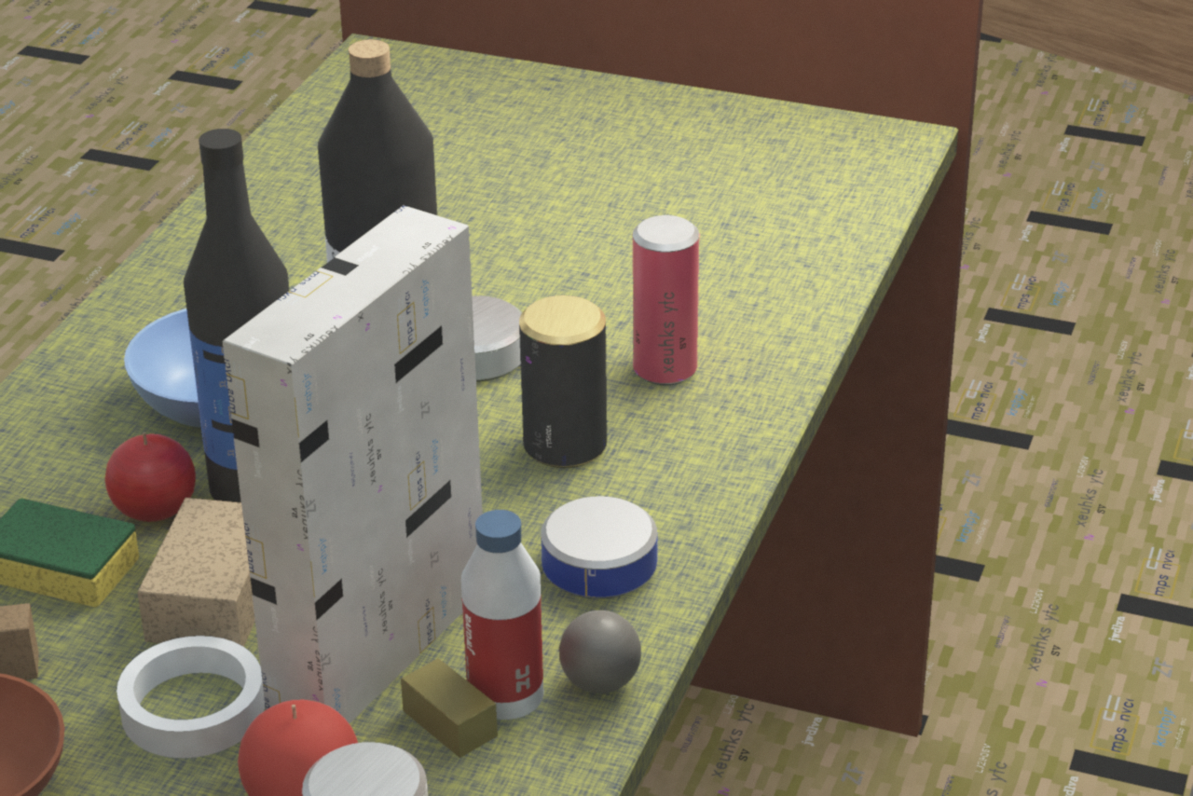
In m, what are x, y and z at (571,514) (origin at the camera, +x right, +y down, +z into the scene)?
(-0.018, 0.086, 1.788)

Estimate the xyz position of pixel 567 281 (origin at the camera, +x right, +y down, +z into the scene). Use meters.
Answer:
(-0.026, -0.102, 2.125)

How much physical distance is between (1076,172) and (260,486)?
2560 mm

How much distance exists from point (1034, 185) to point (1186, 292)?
14.44 inches

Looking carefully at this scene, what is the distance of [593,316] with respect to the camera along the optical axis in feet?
6.069

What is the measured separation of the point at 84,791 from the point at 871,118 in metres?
1.108

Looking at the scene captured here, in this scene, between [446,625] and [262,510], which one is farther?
[446,625]

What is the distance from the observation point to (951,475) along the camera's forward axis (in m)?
3.204

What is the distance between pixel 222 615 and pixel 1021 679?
140.5 centimetres

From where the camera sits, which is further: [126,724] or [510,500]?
[510,500]

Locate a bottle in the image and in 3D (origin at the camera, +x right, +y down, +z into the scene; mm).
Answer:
(503, 617), at (-61, 145, 1606)

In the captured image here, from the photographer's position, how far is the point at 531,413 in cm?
187.5

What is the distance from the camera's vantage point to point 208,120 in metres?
4.049

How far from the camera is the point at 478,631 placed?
1.619m

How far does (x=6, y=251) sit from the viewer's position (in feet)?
12.163

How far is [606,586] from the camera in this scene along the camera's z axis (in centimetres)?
175.2

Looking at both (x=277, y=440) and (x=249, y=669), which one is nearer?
(x=277, y=440)

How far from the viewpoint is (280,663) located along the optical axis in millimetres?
1621
